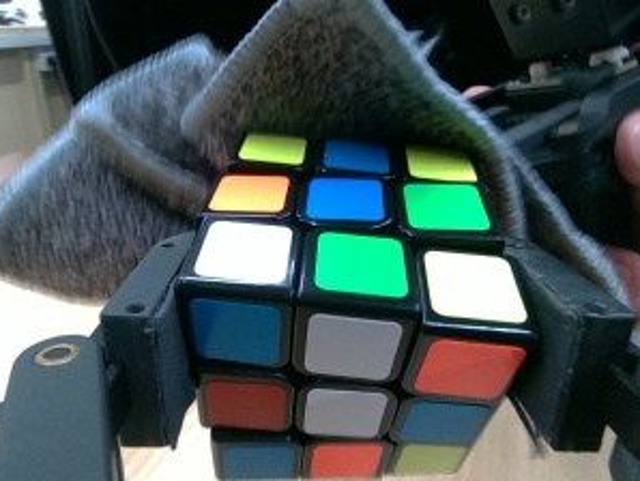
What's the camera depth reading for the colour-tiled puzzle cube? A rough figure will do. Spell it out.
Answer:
Eight centimetres
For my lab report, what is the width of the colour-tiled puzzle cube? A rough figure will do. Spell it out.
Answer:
Six centimetres
